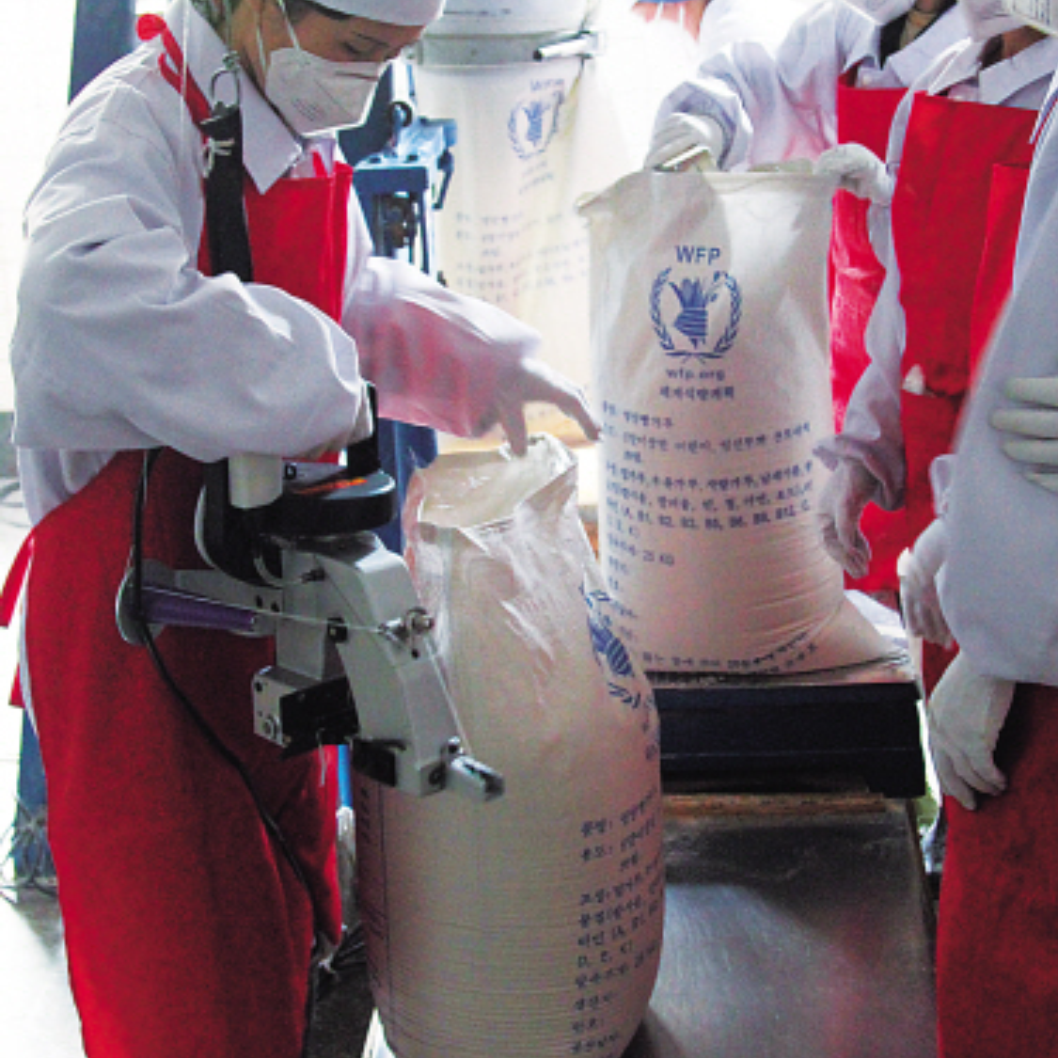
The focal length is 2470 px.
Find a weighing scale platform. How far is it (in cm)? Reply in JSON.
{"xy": [794, 729], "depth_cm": 300.5}
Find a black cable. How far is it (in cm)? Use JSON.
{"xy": [181, 698], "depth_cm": 247.5}
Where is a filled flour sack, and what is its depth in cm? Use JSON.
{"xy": [565, 822], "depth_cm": 243.4}
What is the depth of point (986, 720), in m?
2.26
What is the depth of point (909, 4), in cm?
353.0
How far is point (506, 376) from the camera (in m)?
2.85
